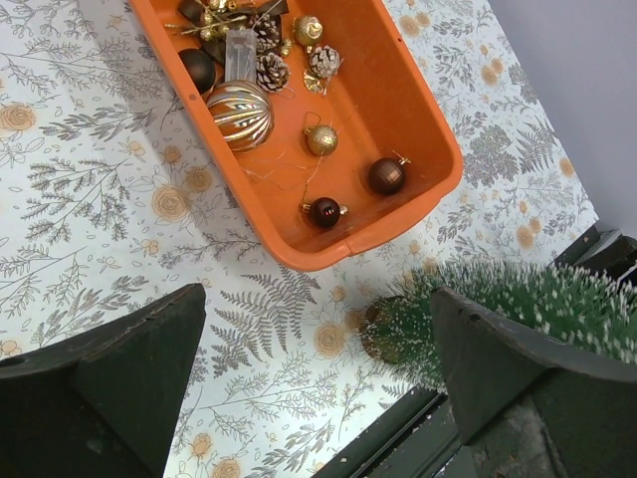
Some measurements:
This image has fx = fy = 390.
quick check: the dark red ball at (385,176) left or right of the tool tip
Answer:
right
remaining end effector advance to the gold ribbed ball at (240,107) (cm)? Digits only.
Answer:
27.4
Tell me the sideways distance I'd have to cover to line up with the frosted pinecone at (323,59). Give it in cm. Digits only. Count right as positive.
Answer:
0.4
which way to nudge the arm for the gold ribbed ball at (240,107), left or right
Answer:
left
